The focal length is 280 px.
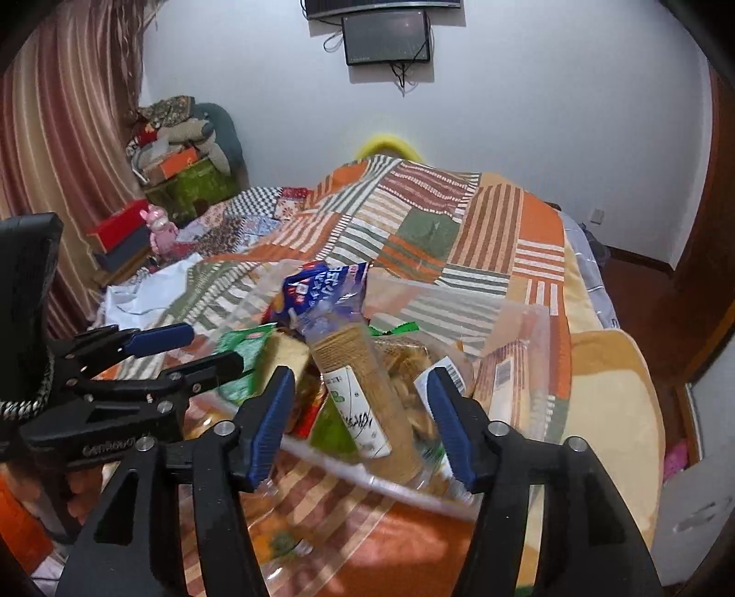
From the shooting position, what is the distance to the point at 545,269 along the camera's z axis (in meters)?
0.426

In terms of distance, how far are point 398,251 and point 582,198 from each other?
1.428m

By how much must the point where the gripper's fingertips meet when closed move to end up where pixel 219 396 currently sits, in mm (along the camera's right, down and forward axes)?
(-101, 29, 48)

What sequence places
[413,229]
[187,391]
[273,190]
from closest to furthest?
[187,391] < [413,229] < [273,190]

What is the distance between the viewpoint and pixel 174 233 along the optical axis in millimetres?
909

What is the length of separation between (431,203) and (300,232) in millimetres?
284

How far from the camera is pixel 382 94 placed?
110.9cm

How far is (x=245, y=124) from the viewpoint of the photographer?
134.1 cm

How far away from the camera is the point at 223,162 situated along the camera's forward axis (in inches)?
53.28

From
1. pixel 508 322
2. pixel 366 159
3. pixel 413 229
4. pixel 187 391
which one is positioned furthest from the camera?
pixel 366 159

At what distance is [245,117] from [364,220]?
141.7 cm

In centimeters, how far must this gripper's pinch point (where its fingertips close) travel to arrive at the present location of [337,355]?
3.2

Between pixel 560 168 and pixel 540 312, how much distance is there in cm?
147.6

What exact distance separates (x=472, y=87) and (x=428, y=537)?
1.524m

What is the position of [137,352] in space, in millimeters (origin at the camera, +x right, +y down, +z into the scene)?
(-155, 34, 151)

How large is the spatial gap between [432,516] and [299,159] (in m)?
1.681

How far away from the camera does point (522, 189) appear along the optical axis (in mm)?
558

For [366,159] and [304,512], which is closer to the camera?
[304,512]

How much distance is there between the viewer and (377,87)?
1089 mm

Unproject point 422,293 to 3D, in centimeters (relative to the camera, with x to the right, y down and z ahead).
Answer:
(5.2, -1.0, 23.0)

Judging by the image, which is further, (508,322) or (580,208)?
(580,208)

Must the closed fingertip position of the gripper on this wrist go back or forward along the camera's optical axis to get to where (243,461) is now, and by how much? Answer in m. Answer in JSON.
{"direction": "back", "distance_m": 0.064}

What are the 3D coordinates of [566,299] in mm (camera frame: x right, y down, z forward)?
(332, -9, 369)

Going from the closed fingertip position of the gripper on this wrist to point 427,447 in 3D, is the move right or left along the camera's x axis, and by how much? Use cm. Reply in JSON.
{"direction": "right", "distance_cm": 4.2}

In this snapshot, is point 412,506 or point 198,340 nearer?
point 412,506

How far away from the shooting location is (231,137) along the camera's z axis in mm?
1334

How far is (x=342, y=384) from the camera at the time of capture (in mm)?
155
